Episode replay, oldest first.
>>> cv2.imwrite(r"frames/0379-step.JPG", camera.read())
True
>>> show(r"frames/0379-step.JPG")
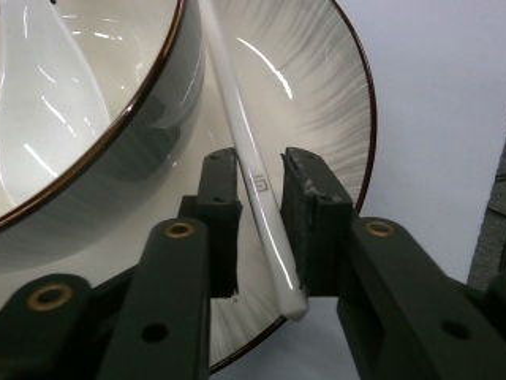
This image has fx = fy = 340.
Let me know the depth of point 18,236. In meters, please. The camera is 0.060 m from point 18,236.
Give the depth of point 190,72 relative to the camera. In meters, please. It's 0.078 m away.
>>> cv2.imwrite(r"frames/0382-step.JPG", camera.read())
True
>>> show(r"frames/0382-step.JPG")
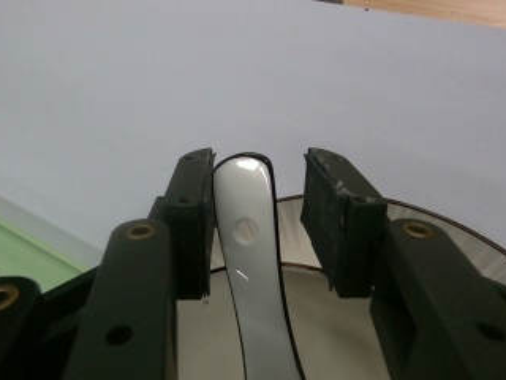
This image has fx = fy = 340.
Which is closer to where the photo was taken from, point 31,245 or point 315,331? Point 315,331 sits closer.
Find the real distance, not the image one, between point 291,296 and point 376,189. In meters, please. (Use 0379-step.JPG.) Roughly 0.068 m in a straight line.
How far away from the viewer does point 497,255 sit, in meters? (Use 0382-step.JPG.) Looks like 0.126 m.
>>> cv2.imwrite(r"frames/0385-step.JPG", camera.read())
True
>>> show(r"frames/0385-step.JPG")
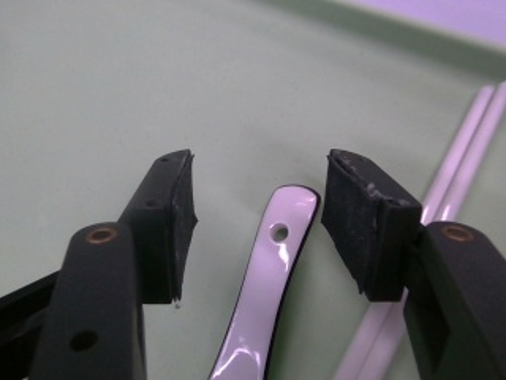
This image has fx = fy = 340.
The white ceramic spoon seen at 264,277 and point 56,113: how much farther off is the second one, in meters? By about 0.063 m.
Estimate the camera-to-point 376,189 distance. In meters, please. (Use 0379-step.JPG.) 0.132 m or so.
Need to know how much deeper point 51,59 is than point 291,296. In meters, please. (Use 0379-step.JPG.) Approximately 0.023 m.
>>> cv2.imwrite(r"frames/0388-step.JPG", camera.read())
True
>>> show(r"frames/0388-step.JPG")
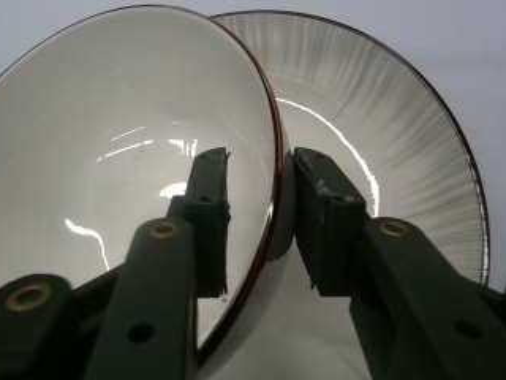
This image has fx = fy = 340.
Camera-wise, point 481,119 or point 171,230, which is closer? The nearer one is point 171,230.
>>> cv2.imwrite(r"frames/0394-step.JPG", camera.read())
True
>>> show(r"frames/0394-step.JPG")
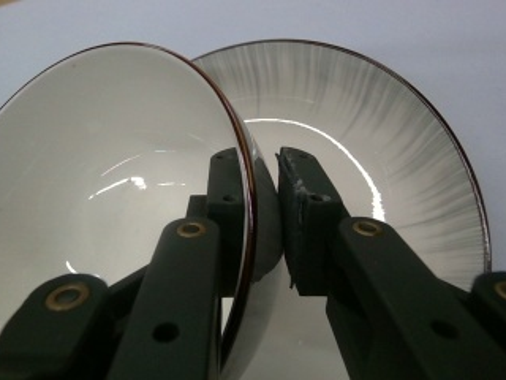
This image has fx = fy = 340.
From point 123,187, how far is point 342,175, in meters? Roughly 0.112 m in a straight line.
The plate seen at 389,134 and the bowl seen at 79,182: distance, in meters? Straight line: 0.151 m.
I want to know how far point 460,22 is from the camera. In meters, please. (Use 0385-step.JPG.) I'd estimate 0.127 m.
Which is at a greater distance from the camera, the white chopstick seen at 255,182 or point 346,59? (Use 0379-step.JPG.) It would be point 346,59.
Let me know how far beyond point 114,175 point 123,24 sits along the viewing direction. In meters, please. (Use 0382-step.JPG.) It's 0.059 m deeper.
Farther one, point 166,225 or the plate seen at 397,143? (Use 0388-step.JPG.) Probably the plate seen at 397,143.
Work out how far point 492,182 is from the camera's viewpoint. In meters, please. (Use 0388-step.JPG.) Depth: 0.127 m.
